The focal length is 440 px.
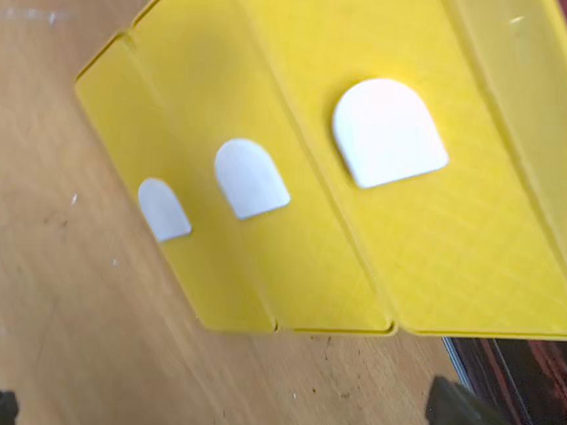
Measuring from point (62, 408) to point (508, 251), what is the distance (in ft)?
0.76

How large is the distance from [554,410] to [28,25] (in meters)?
0.68

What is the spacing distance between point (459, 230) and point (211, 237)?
13.4cm

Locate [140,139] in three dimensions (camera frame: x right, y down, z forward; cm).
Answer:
(-8.8, -4.2, 25.6)

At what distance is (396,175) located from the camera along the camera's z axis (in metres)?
0.19

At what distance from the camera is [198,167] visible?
0.796ft

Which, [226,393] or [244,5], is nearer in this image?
[244,5]

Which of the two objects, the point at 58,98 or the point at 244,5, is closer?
the point at 244,5

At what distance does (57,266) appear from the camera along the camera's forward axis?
251mm

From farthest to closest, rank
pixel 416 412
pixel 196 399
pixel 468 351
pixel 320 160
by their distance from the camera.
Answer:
pixel 468 351
pixel 416 412
pixel 196 399
pixel 320 160

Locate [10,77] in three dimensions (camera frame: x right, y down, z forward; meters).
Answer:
(-0.169, -0.078, 0.243)

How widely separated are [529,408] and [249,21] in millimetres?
619

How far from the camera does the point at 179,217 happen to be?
0.887ft

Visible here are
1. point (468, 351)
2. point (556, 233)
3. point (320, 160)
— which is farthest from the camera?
point (468, 351)

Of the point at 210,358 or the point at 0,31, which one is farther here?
the point at 210,358

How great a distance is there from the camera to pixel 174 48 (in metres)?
0.21

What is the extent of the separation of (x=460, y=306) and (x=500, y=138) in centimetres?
7.2

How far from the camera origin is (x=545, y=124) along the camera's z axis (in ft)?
0.70

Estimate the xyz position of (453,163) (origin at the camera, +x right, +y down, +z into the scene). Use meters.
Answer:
(0.063, -0.019, 0.179)

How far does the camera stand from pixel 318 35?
0.18 metres

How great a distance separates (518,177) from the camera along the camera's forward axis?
173 millimetres

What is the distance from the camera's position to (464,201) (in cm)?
18.5

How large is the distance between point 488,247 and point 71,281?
21.8 centimetres
